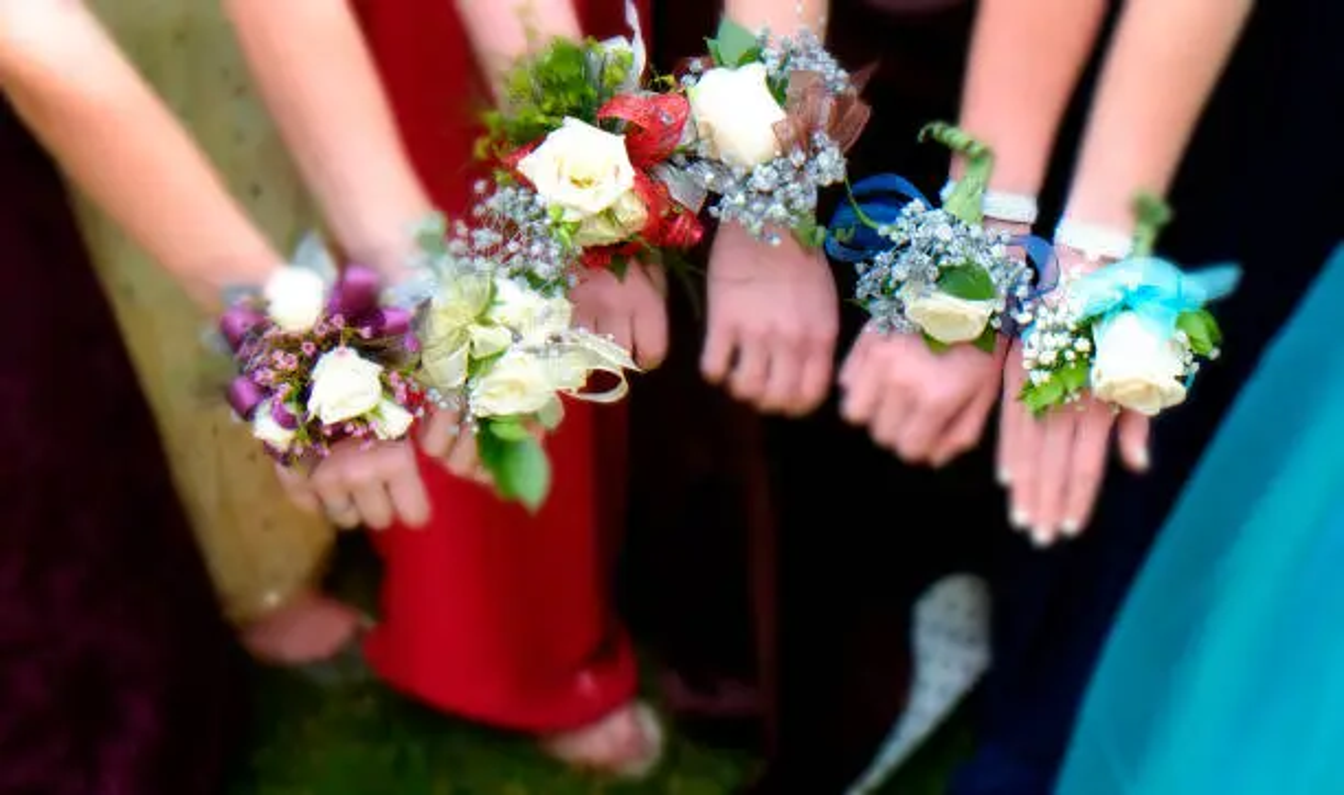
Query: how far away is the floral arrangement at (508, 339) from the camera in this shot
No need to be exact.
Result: 1.09 m.
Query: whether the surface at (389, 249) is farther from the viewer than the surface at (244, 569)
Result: No.
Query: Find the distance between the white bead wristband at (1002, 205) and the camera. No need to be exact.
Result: 1.14 m.
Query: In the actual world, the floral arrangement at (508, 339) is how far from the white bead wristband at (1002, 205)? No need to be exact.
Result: 0.28 m.
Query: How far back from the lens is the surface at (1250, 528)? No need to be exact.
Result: 1.23 m.
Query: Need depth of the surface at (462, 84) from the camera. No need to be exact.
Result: 1.12 m.
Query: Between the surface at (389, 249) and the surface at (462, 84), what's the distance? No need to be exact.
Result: 0.10 m.
